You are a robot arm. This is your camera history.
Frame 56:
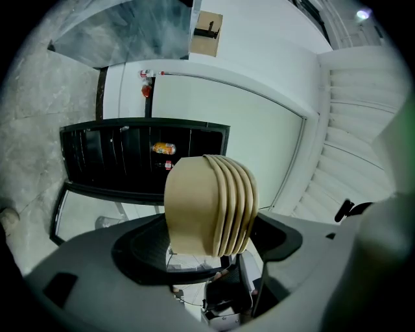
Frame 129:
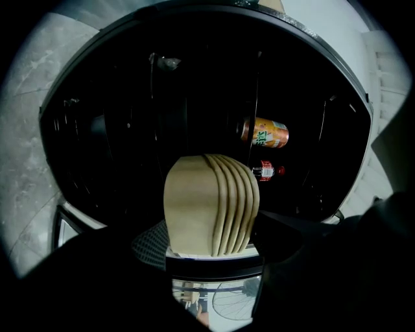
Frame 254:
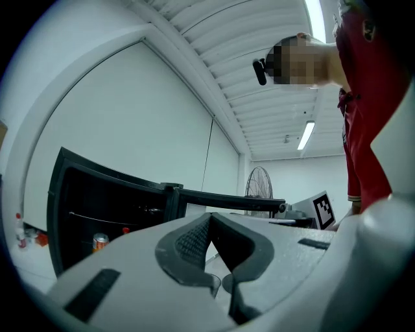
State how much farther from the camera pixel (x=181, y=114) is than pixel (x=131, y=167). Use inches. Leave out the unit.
20.4
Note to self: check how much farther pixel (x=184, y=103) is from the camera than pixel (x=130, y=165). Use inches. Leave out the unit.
23.1
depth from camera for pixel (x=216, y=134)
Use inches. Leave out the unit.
79.3
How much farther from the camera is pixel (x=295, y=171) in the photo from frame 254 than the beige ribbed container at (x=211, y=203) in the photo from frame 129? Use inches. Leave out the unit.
111.9
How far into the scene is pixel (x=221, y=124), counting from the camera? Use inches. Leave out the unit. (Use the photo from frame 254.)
85.6
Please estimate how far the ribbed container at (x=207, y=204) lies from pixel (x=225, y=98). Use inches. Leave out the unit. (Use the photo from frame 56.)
44.2
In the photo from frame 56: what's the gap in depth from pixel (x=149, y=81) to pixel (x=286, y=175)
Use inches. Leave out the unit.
33.1
